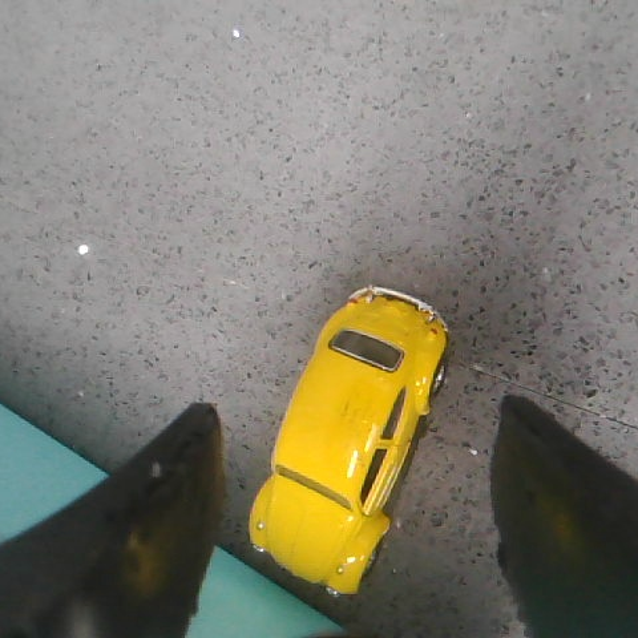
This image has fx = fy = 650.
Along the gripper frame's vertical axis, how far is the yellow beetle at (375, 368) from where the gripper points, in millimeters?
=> down 32
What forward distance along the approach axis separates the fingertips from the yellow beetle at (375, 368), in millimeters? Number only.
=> 104
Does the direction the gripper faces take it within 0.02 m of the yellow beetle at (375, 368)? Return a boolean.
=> false
